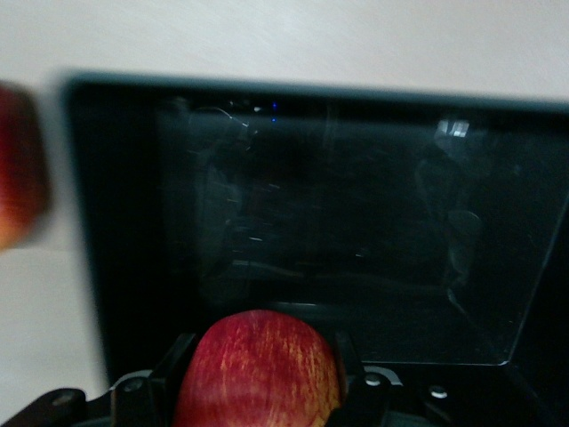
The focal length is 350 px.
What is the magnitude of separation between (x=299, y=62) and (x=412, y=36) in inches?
2.95

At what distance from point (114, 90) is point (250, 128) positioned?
86 millimetres

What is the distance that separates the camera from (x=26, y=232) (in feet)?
0.745

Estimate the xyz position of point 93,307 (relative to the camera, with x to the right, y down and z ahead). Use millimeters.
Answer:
(-113, 53, 200)

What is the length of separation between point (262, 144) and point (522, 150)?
0.614ft

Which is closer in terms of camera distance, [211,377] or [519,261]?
[211,377]

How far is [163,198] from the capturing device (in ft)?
0.823

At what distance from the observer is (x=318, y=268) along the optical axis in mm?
280

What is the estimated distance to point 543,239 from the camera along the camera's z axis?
10.76 inches

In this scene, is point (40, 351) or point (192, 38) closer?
point (192, 38)

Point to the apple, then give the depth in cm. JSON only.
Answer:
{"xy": [258, 370], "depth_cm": 11.6}

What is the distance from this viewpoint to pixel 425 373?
0.312 m

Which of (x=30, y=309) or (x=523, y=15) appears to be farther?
(x=30, y=309)

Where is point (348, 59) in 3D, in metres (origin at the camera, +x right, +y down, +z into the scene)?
(0.040, -0.104, 0.225)

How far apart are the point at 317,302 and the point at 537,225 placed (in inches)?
7.27

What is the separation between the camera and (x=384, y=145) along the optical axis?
244mm

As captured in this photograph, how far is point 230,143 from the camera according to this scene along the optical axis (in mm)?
241

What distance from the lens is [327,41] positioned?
0.221m
